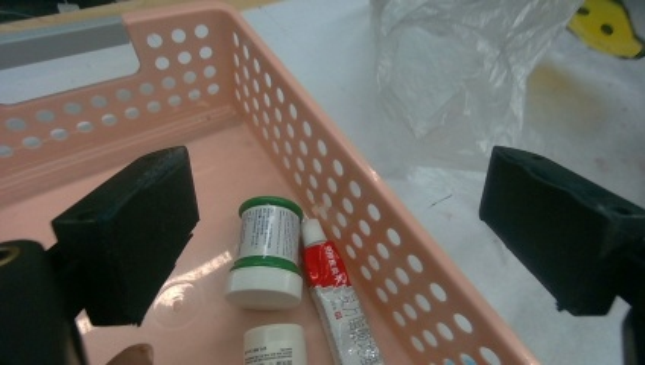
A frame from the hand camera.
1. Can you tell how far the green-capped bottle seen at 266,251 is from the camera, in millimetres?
171mm
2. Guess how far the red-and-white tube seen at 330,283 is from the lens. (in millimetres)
189mm
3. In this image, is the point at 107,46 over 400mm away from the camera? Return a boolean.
False
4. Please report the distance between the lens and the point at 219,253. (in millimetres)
206mm
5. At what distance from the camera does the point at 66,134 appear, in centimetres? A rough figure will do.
21cm
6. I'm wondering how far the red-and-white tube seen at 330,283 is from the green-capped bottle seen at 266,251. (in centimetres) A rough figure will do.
4cm
